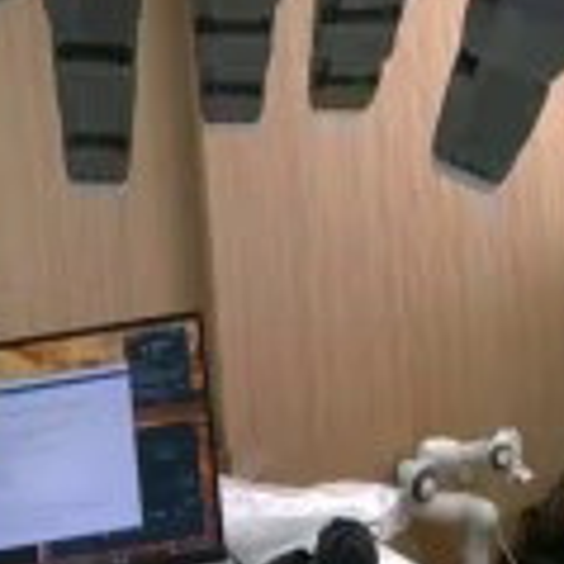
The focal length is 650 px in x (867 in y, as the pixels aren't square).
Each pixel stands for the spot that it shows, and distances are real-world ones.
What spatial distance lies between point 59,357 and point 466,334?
2.314 metres

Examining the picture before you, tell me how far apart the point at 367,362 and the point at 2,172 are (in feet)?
5.412

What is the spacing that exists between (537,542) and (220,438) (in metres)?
1.530

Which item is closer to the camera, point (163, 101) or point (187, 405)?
point (187, 405)

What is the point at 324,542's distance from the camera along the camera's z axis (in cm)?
110.0

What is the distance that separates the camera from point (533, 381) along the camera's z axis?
3153 millimetres

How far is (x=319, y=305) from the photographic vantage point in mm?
2772

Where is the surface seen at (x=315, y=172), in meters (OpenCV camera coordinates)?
(0.131, -0.342, 2.819)

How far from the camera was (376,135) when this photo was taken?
2947mm

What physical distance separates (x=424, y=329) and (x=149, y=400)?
206.1 centimetres

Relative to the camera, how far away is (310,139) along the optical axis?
282.6cm

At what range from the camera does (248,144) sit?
2727 millimetres

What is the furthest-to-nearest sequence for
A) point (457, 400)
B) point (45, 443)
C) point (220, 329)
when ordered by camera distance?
1. point (457, 400)
2. point (220, 329)
3. point (45, 443)

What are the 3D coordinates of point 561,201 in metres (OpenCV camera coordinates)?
(1.296, -0.276, 3.275)

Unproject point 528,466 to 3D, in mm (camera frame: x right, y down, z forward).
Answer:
(1119, 645, 3109)

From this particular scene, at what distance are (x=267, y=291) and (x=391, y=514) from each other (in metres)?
1.475

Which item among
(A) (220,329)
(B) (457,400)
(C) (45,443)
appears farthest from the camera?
(B) (457,400)

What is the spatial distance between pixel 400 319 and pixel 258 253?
0.679m

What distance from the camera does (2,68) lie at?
263.7 centimetres

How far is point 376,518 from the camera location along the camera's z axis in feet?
4.063

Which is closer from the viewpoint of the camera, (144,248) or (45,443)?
(45,443)

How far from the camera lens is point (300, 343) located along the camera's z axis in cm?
272.7

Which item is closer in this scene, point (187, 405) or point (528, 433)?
point (187, 405)
